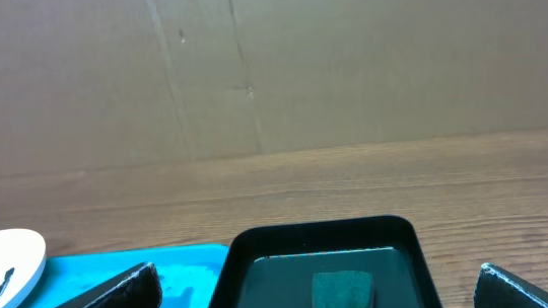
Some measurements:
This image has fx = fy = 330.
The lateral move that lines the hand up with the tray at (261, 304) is 5.2cm left.
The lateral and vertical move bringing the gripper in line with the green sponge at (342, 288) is 2.2cm right and 14.9cm down.
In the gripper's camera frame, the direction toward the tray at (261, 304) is down.
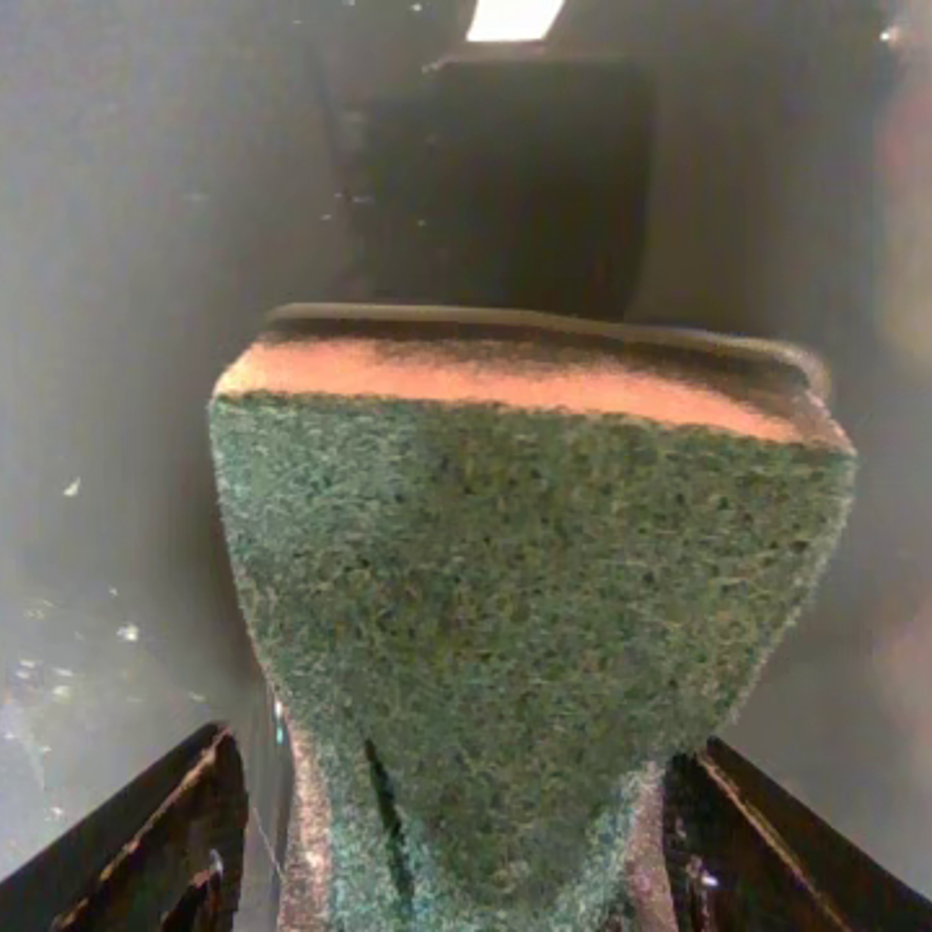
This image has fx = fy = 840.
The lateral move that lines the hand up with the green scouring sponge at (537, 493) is 0.8cm right.
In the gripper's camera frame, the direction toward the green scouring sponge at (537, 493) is up.
